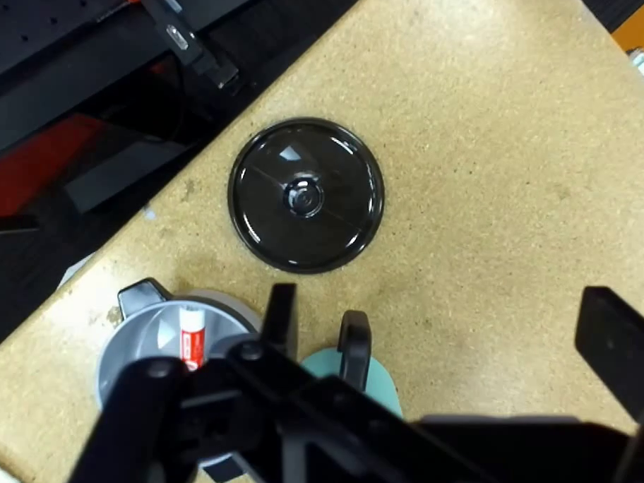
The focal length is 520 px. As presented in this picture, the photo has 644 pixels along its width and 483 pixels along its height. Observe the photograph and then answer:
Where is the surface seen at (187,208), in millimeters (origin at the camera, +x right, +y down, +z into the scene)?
(-107, -26, 420)

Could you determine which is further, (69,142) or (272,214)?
(69,142)

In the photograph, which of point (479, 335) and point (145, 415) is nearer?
point (145, 415)

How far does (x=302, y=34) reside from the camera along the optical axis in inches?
44.70

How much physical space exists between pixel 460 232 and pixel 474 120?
8.9cm

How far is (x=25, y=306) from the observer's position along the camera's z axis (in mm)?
1237

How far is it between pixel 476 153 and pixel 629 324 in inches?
11.57

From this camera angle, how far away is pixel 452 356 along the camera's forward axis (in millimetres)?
427

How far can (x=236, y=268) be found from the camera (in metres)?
0.425

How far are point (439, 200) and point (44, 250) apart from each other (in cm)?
109.0

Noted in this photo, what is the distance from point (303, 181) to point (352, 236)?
58 mm

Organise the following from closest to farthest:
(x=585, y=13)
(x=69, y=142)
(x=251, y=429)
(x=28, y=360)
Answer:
(x=251, y=429)
(x=585, y=13)
(x=28, y=360)
(x=69, y=142)

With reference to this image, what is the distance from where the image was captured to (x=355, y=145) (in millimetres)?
400

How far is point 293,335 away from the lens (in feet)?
0.430

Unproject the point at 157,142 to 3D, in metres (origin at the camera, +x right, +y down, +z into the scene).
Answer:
(-0.342, -0.207, 1.095)

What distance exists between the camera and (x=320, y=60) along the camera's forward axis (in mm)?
401

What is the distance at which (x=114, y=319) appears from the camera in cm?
43.3

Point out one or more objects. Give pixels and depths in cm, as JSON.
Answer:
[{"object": "whole lid", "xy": [338, 224], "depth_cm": 40.8}]
